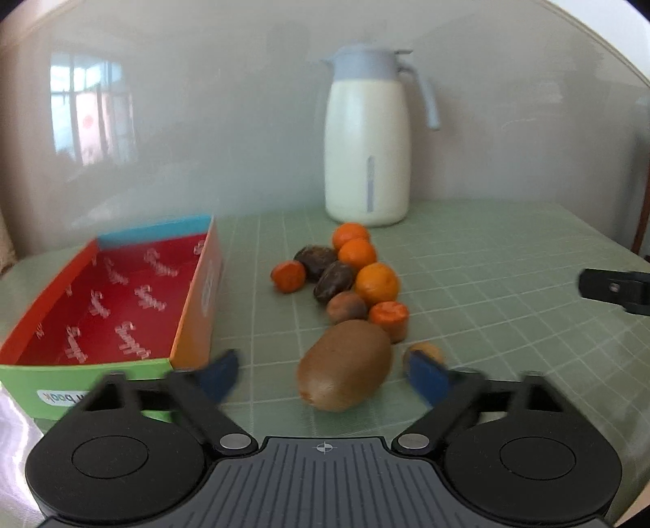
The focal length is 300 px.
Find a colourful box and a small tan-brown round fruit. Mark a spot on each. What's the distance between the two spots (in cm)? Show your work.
Colourful box: at (132, 305), depth: about 27.2 cm
Small tan-brown round fruit: at (346, 365), depth: about 15.4 cm
Offset across the image: about 21.3 cm
Depth offset = 27.2 - 15.4 = 11.8 cm
Total distance = sqrt(offset across the image^2 + depth offset^2) = sqrt(21.3^2 + 11.8^2) = 24.4 cm
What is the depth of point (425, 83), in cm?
34.7
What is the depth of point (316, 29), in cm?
37.5
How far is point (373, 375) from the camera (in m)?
0.160
